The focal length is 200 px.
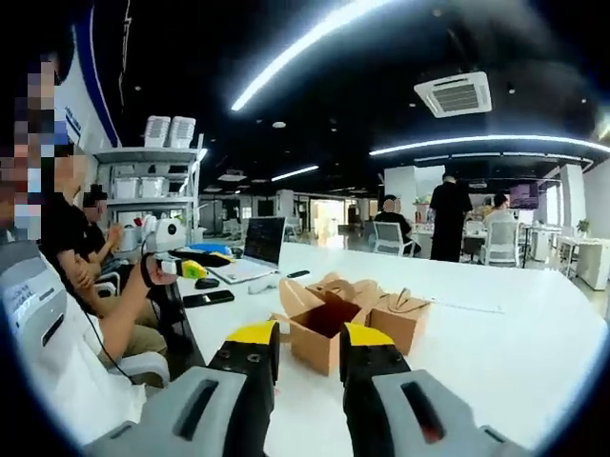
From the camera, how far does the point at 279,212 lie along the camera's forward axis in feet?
18.665

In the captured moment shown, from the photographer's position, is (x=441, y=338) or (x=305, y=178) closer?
(x=441, y=338)

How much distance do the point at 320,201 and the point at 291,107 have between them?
10.632 feet

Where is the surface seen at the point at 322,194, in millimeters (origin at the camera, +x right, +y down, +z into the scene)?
(368, -1008, 5663)

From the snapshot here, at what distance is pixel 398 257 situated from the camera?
1.104 m

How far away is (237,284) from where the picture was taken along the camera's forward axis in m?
0.722

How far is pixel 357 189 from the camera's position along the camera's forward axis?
5699 mm

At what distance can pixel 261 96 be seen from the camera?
2309 millimetres

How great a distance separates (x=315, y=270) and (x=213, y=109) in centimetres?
301.4

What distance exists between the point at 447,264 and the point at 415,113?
8.773 feet

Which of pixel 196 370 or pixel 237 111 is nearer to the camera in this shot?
pixel 196 370

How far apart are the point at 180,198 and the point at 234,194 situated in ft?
12.875

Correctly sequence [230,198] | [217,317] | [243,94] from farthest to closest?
1. [230,198]
2. [243,94]
3. [217,317]

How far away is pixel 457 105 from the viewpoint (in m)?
1.616

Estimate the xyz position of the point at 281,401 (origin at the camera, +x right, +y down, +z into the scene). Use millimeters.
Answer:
(-40, 246, 207)

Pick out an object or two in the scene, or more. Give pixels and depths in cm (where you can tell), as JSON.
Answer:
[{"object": "phone", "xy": [208, 298], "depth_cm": 54.8}, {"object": "open box", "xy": [329, 333]}, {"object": "laptop", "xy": [255, 249], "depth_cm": 102.7}, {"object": "closed box", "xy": [405, 319], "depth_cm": 29.7}]

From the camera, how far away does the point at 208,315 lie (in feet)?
1.491

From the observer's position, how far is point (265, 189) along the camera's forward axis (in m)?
5.726
